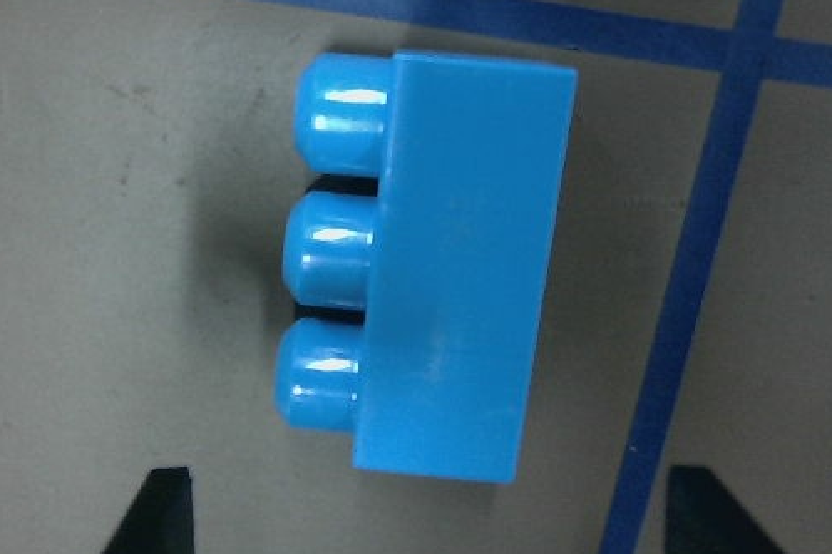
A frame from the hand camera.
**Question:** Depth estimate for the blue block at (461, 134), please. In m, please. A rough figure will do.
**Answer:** 0.16 m

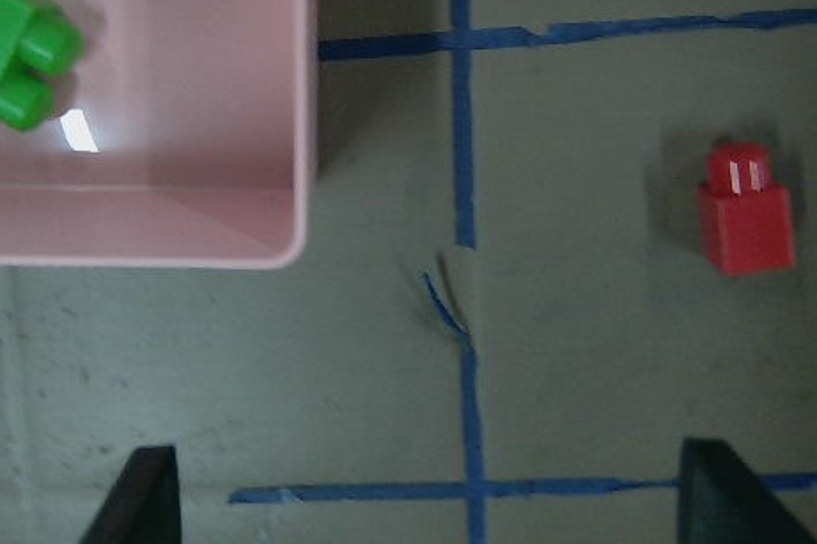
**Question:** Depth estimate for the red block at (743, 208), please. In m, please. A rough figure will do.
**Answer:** 0.37 m

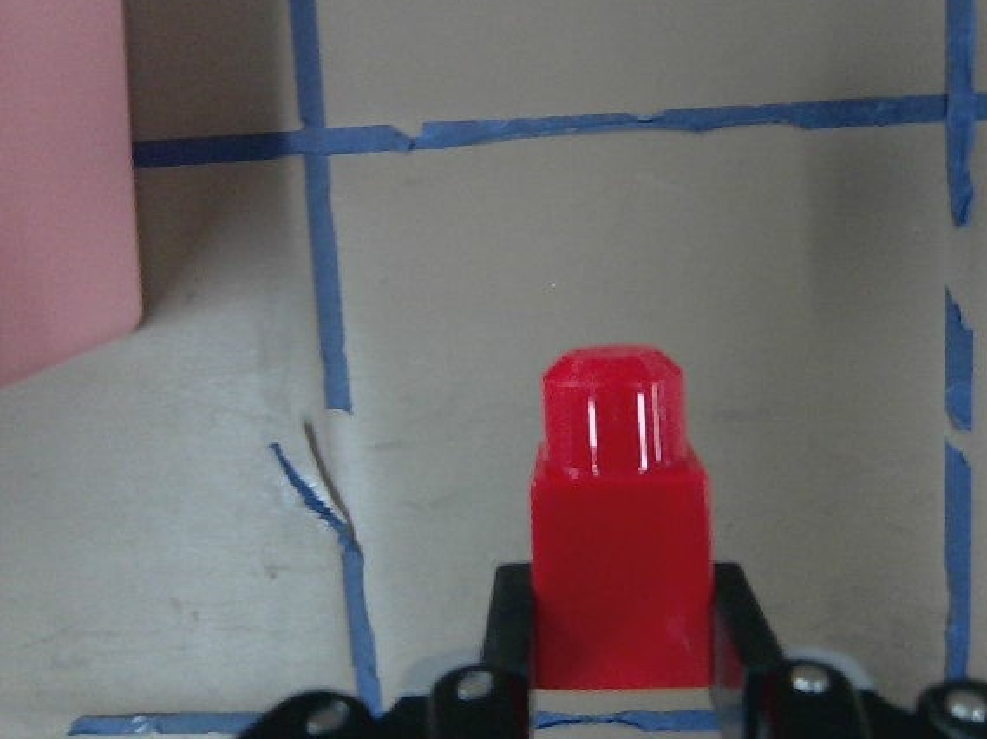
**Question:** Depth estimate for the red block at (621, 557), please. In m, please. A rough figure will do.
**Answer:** 0.14 m

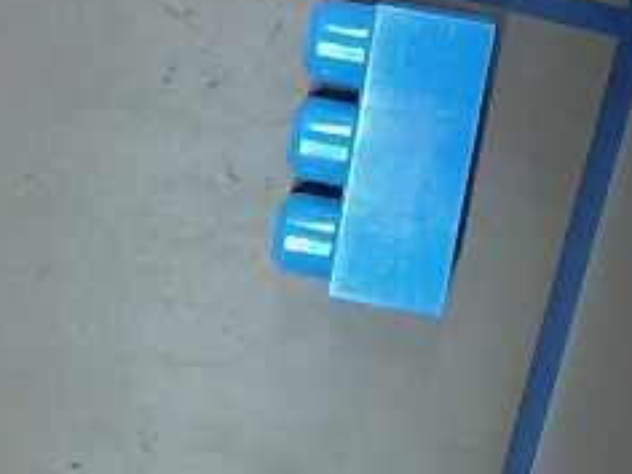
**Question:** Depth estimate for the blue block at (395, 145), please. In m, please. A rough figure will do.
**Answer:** 0.39 m

